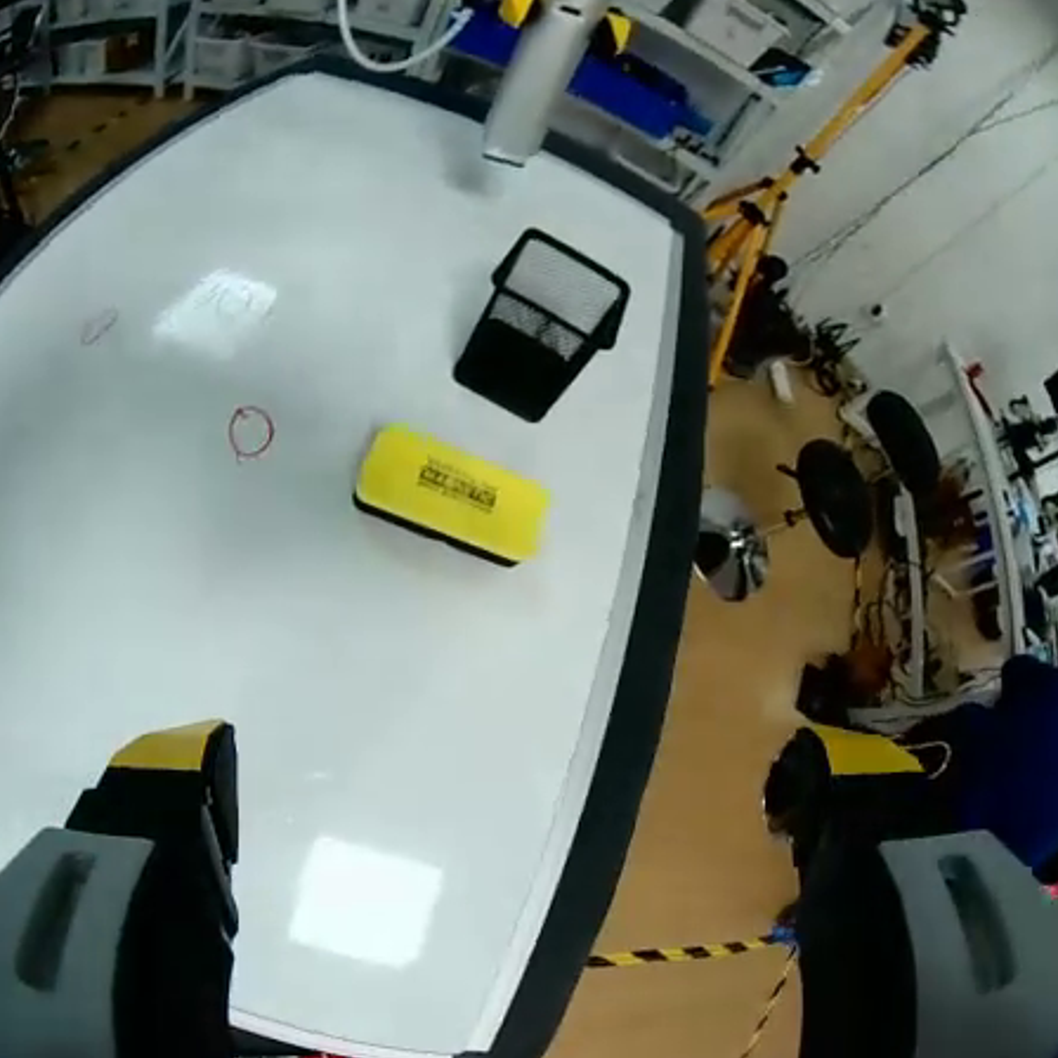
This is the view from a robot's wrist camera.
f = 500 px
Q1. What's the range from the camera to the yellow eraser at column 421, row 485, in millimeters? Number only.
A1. 274

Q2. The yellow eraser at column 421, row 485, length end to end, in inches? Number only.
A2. 4.3

